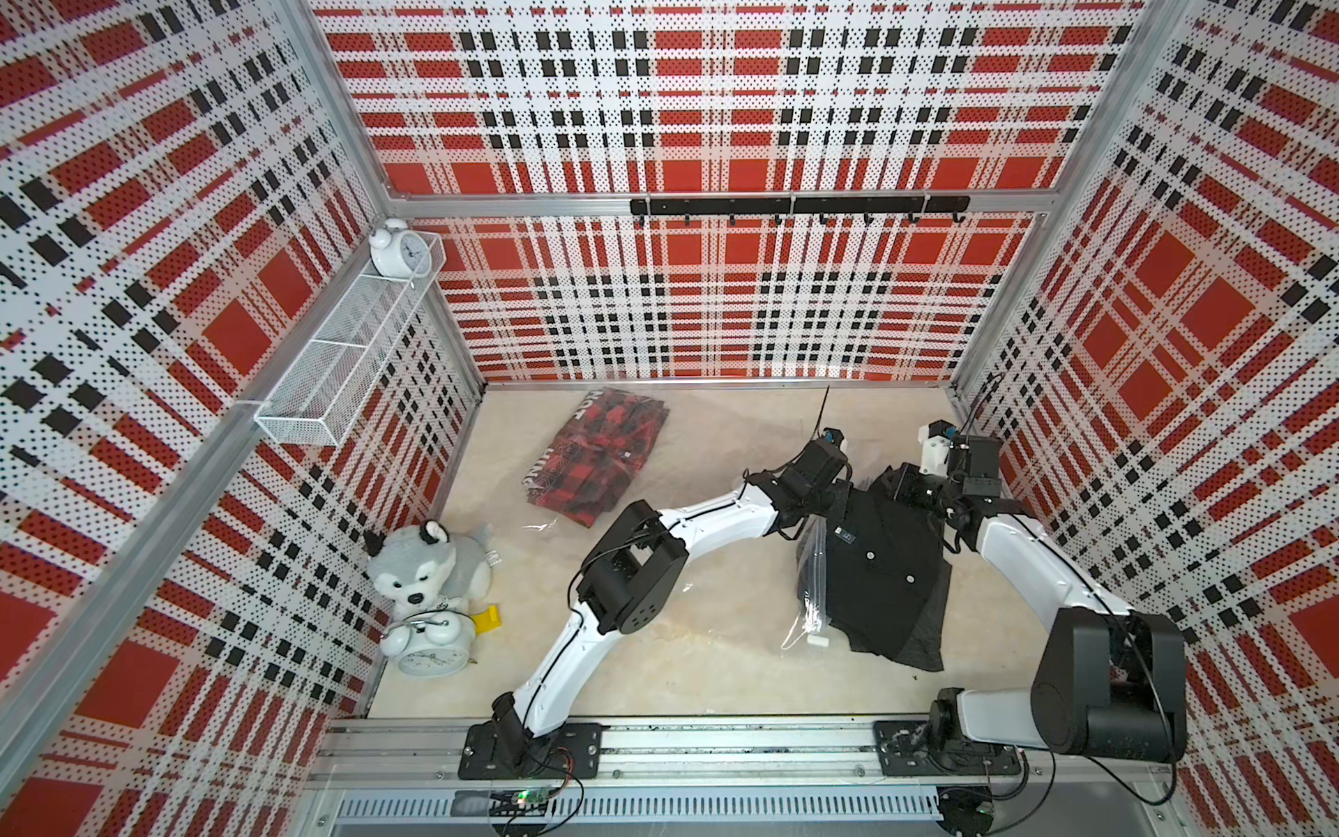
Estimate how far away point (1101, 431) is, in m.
0.852
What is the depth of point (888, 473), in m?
0.900
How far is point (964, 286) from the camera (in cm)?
107.9
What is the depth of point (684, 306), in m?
1.130
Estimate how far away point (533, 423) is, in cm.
117.9
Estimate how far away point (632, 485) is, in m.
1.049
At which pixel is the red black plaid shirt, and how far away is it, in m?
(583, 469), 1.039 m
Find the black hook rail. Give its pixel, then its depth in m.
(915, 207), 0.904 m
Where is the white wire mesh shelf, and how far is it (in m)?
(361, 347), 0.710 m
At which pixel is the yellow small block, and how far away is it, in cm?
(491, 620), 85.5 cm
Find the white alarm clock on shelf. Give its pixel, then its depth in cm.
(397, 250), 81.3 cm
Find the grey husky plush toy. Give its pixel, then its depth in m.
(424, 567), 0.743 m
